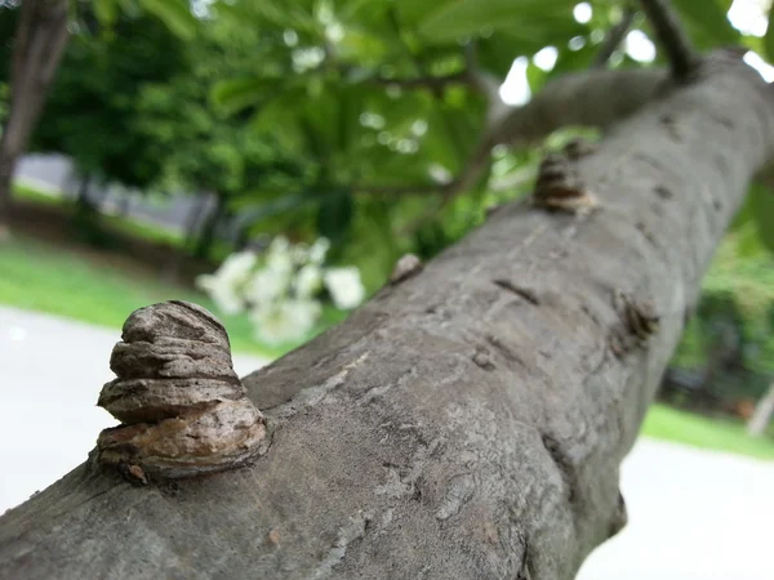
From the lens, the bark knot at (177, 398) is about 16.7 cm away.
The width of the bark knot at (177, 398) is 2.8 cm.
